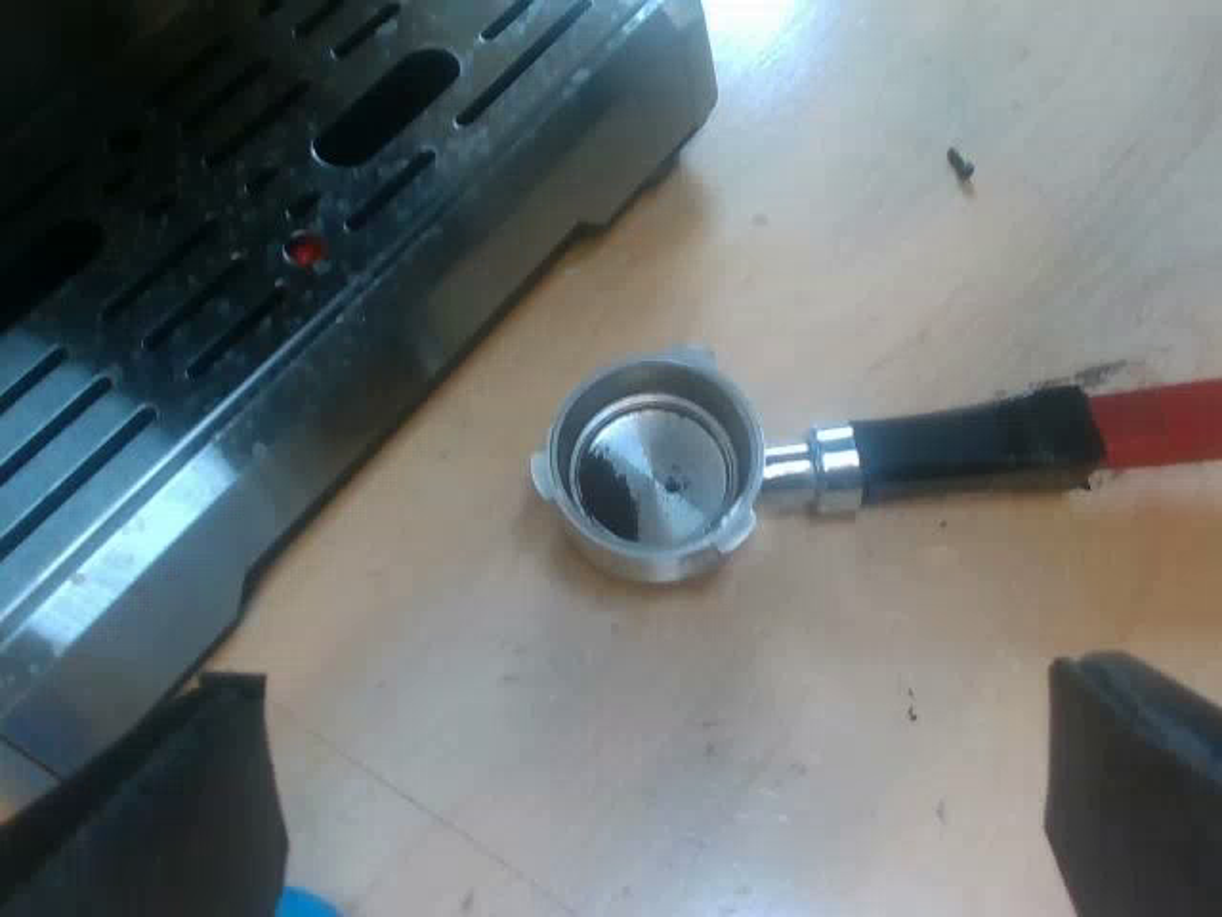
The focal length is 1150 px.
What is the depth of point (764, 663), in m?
0.329
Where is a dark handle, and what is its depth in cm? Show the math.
Pixel: (1028, 440)
Edge pixels: (862, 464), (1099, 432)
Span in the image = √((1099 - 862)² + (464 - 432)²) = 239 px
True span ≈ 7.0 cm
Depth = focal length · true span / span in the image = 1150 · 7.0 / 239 = 33.7 cm
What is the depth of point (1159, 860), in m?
0.099
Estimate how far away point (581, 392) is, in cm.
32.4
